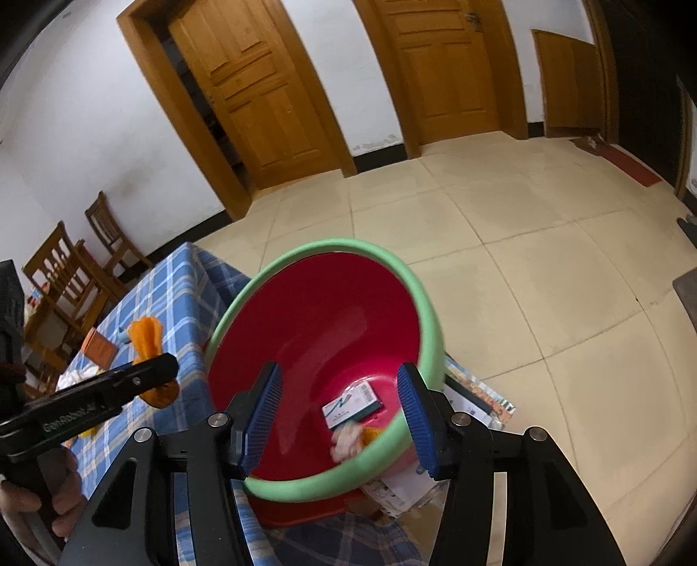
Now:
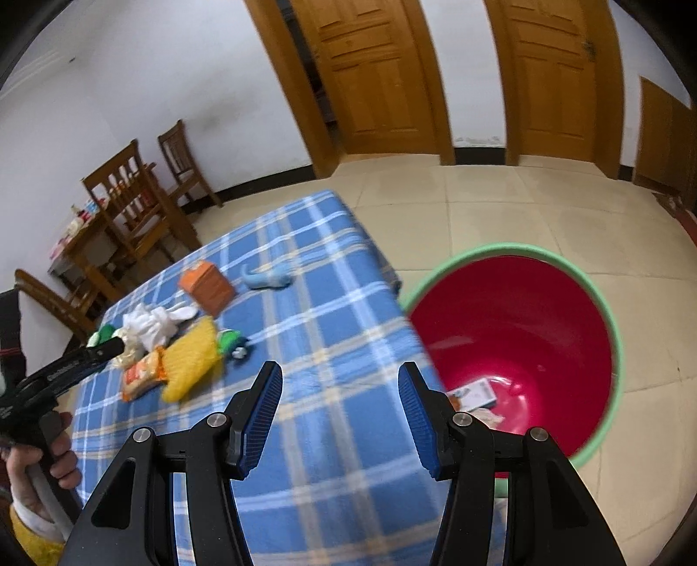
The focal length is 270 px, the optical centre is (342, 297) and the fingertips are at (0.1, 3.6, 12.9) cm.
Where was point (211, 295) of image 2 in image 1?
[99, 355]
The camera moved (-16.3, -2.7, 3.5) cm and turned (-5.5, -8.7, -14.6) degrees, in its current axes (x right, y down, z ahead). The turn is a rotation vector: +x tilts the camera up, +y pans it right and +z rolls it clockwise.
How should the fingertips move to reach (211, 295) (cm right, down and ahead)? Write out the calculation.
Match in image 1: (99, 355)
Lens distortion: too large to triangulate
Depth: about 27.7 cm
Right of the camera: about -14.7 cm
Down from the camera: about -0.2 cm
From the fingertips = (right, down, depth) - fingertips = (-14.7, -0.2, 27.7) - (0.1, 3.6, 12.9) = (-14.8, -3.8, 14.8) cm
Is that point where the fingertips would close? no
